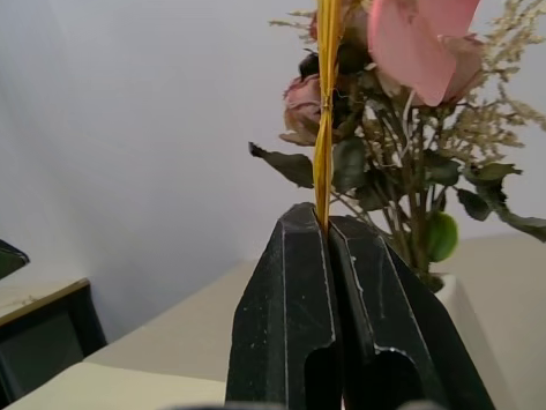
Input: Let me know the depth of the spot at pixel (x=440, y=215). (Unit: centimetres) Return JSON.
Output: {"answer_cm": 22.4}
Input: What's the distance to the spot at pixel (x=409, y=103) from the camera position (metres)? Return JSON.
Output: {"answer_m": 0.201}
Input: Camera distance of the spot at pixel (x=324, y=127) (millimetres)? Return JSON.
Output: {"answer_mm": 91}
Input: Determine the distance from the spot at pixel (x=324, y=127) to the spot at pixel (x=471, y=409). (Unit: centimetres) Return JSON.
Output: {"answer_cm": 5.5}
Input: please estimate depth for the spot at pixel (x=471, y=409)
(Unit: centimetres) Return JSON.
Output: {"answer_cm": 5.8}
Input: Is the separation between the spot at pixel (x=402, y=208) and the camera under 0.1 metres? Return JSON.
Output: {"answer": false}
